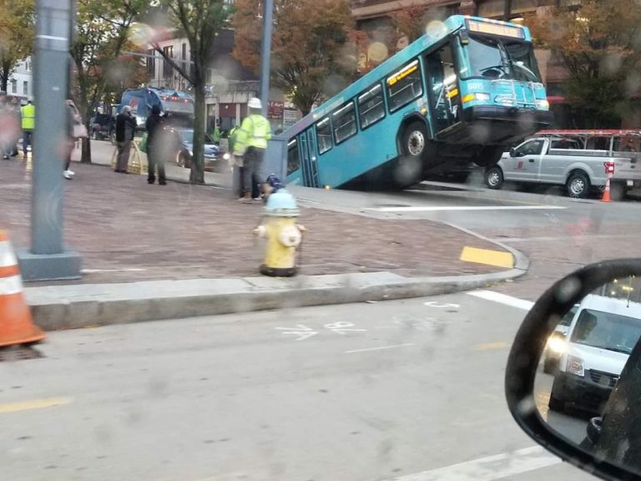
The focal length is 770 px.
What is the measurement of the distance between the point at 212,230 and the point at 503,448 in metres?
7.52

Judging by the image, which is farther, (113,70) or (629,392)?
(113,70)

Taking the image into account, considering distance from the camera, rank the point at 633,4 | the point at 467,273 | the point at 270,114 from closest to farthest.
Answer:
the point at 467,273 → the point at 633,4 → the point at 270,114

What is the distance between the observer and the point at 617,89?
90.7 feet

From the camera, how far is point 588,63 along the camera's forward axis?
28.3 meters

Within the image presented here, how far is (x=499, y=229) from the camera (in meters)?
14.3

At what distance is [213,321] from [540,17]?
25450 millimetres

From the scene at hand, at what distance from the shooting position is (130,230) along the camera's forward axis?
10.9m

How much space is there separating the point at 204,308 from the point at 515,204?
13.6 metres

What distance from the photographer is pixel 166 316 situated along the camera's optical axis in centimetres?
714

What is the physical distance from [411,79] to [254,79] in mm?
36021

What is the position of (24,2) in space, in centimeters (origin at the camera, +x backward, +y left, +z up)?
(-2506, 959, 773)

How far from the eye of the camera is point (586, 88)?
27.9 m

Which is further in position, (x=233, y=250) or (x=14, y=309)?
(x=233, y=250)

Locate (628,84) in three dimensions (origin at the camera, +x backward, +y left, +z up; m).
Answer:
(-27.48, -10.96, 5.53)

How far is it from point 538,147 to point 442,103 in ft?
26.9

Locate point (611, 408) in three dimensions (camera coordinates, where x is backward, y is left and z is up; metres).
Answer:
(-1.97, -0.74, -0.43)

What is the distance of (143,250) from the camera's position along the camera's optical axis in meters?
9.51

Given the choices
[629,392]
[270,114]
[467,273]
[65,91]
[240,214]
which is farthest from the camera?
[270,114]

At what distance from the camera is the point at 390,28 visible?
3644 centimetres

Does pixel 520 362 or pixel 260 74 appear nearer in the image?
pixel 520 362

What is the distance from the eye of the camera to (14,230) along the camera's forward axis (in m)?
10.3

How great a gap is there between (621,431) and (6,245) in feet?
17.5
